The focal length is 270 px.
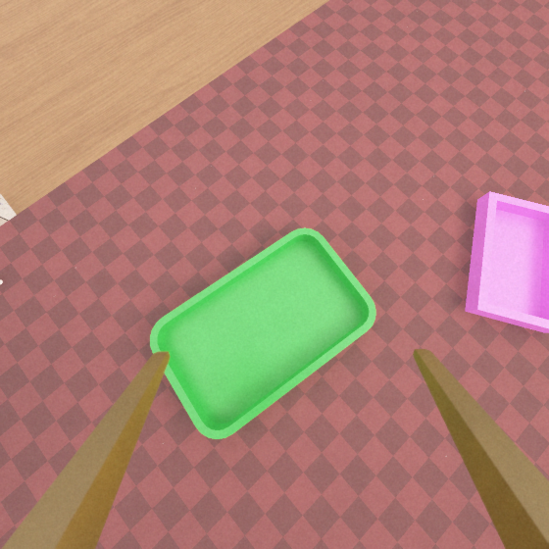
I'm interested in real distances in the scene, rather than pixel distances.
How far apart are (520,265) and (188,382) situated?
324 mm

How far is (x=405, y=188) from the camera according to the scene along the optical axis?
277mm

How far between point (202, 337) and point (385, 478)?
0.189 meters

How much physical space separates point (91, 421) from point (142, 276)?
0.412 ft

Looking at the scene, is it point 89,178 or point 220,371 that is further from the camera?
point 89,178

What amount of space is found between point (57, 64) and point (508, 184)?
82.06 inches

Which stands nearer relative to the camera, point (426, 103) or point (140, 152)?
point (140, 152)

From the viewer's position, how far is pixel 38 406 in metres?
0.224

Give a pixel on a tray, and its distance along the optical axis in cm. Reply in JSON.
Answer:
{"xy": [261, 331], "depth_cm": 23.8}

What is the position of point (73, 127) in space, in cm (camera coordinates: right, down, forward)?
(-100.6, -73.2, 134.3)

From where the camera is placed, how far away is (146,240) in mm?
260

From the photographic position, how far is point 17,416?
223mm

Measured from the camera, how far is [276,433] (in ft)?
0.730

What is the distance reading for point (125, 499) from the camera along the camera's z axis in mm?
210

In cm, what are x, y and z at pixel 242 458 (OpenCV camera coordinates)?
(-2.6, 14.9, 21.8)

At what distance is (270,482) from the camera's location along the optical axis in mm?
214

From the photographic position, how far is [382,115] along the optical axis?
0.297m
